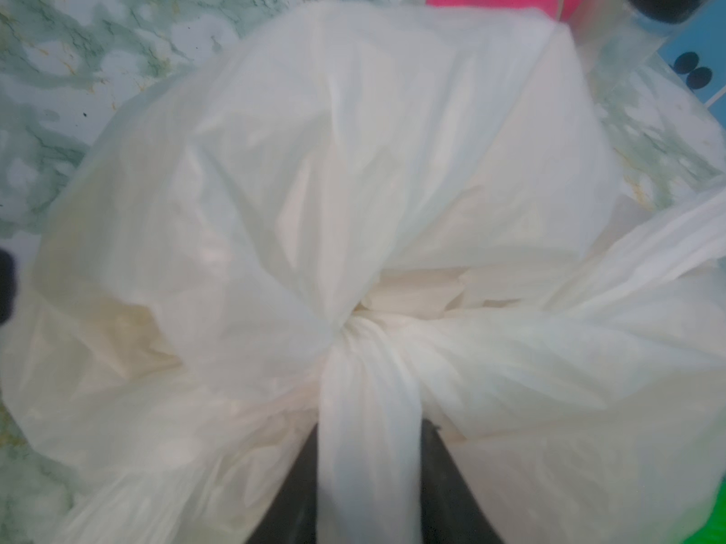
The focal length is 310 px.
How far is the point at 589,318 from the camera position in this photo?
92mm

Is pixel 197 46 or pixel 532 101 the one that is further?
pixel 197 46

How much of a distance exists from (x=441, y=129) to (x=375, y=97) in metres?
0.016

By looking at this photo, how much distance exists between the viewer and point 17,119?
19.2cm

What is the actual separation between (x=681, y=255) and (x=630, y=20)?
0.660 ft

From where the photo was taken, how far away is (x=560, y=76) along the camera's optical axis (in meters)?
0.072

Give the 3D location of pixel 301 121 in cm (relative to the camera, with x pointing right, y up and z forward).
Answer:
(-1.3, 3.0, 6.3)

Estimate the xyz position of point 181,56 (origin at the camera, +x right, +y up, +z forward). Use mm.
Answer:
(-132, 148, 222)

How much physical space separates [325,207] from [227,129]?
0.025 m

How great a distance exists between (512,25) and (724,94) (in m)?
0.455

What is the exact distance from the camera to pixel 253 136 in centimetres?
6.3

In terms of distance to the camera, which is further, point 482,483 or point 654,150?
point 654,150

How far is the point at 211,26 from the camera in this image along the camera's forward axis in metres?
0.233

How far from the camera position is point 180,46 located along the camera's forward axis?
0.735 feet

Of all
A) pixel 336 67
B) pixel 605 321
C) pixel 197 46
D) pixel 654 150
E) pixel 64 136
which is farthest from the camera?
pixel 654 150

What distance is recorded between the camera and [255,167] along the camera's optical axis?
0.210ft

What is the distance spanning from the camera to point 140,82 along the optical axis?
8.34 inches

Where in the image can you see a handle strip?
(364, 376)
